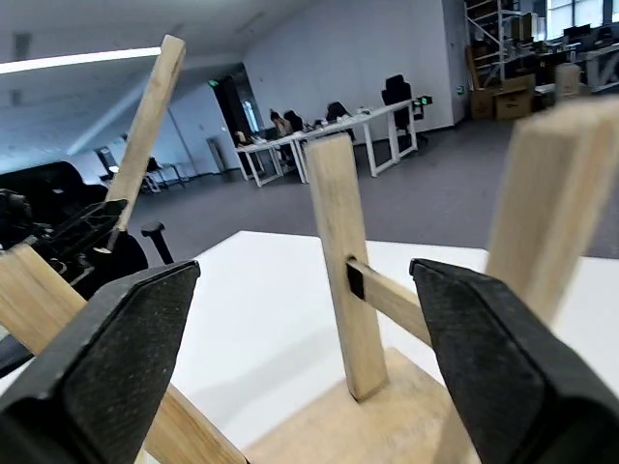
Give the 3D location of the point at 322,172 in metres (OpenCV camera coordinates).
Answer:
(0.010, -0.048, 0.180)

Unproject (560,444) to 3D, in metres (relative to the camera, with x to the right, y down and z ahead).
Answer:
(0.041, 0.032, 0.047)

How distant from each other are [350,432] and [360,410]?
21 mm

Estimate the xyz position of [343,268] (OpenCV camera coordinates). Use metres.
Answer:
(0.026, 0.013, 0.209)

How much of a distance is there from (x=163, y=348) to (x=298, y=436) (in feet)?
0.67

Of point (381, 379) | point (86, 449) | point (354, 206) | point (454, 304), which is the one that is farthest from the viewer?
point (381, 379)

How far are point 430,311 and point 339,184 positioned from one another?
0.12m

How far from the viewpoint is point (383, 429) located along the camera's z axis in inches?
9.04

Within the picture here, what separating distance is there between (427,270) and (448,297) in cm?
1.3

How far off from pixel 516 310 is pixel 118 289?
8.8 centimetres

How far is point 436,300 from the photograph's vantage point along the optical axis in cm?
8.3

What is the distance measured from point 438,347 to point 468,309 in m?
0.02

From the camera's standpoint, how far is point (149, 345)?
2.76 inches

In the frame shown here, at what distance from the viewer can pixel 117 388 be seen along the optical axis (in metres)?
0.06

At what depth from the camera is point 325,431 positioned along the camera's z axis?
235mm

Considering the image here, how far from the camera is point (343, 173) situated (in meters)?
0.19

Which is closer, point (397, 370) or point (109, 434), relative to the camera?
point (109, 434)

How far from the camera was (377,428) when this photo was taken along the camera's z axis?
231 mm

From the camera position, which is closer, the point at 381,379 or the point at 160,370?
the point at 160,370

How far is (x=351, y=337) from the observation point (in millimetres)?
235

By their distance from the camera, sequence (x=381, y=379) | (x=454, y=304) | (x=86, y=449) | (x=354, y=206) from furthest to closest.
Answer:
(x=381, y=379)
(x=354, y=206)
(x=454, y=304)
(x=86, y=449)

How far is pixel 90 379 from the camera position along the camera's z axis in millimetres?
53

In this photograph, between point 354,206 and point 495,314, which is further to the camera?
point 354,206
